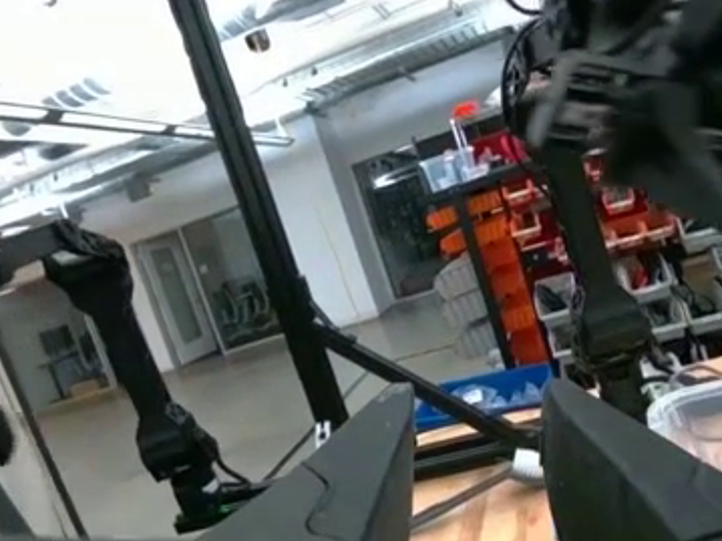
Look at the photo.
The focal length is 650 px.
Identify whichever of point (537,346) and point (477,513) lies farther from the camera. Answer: point (537,346)
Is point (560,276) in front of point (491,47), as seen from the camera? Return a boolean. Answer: True
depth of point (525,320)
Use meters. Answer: 2.61
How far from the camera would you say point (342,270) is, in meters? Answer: 5.36
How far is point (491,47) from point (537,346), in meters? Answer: 3.42
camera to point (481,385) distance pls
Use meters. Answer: 2.52
